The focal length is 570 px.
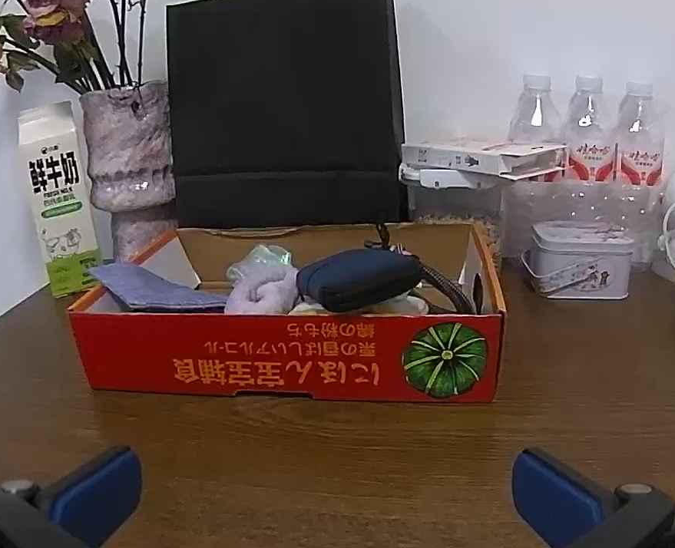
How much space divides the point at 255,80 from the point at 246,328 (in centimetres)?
30.3

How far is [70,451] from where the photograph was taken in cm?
35.7

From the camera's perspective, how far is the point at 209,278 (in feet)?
2.070

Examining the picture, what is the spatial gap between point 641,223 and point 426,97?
29.2 cm

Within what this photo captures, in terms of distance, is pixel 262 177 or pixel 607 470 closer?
pixel 607 470

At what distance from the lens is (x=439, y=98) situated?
647 millimetres

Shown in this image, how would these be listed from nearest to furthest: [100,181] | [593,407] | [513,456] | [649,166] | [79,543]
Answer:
[79,543] → [513,456] → [593,407] → [649,166] → [100,181]

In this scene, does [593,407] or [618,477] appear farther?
[593,407]

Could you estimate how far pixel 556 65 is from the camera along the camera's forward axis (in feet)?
1.974

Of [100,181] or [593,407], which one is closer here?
[593,407]

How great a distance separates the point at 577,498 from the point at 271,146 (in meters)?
0.540

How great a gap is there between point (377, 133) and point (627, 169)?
0.941ft

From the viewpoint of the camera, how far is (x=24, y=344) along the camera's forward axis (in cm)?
53.0

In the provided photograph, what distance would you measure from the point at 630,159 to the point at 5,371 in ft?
2.262

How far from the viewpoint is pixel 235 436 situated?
1.218ft

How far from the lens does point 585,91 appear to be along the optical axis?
0.582m

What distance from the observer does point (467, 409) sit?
0.385 meters

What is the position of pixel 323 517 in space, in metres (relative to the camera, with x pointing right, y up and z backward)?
(-0.007, -0.134, -0.294)

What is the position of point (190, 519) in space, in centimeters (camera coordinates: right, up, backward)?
(-8.4, -13.9, -29.5)

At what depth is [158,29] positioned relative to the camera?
2.222 feet

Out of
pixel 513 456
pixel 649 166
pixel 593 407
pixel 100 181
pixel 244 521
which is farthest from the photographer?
pixel 100 181

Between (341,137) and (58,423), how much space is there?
37.8 centimetres

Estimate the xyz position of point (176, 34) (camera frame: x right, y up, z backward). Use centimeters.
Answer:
(-17.6, 26.8, -57.5)
